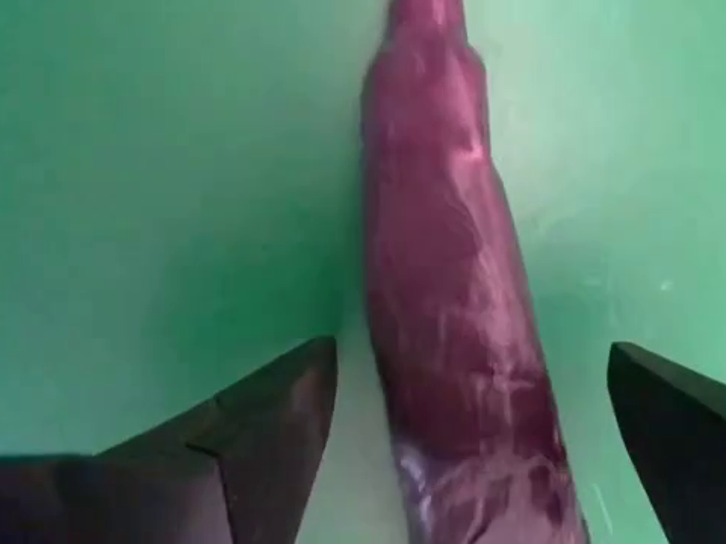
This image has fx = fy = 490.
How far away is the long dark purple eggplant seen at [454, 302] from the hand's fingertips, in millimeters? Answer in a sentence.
The gap from the gripper tips to the long dark purple eggplant seen at [454, 302] is around 24 millimeters.
